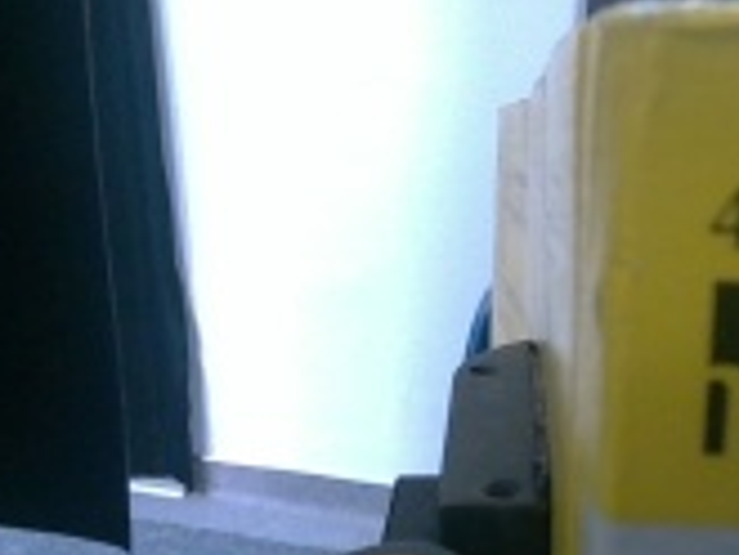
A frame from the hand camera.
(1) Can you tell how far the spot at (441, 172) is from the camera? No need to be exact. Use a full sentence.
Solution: The estimated depth of the spot at (441, 172) from the camera is 1.7 metres.
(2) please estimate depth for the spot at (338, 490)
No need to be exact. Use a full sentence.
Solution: The z-distance from the camera to the spot at (338, 490) is 1.9 metres.
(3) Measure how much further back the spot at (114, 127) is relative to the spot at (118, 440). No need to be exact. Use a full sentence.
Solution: Along the viewing axis, the spot at (114, 127) lies beyond the spot at (118, 440) by 0.4 metres.
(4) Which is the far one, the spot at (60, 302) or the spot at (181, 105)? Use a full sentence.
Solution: Seen from the camera, of the spot at (60, 302) and the spot at (181, 105) the further one is the spot at (181, 105).
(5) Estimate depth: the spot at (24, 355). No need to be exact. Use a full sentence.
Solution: The estimated depth of the spot at (24, 355) from the camera is 1.5 metres.
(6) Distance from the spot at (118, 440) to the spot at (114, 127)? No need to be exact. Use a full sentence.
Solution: Taking depth into account, the spot at (114, 127) and the spot at (118, 440) are 0.6 metres apart.
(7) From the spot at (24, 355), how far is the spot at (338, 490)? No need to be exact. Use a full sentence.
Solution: The real-world distance between the spot at (24, 355) and the spot at (338, 490) is approximately 0.7 metres.
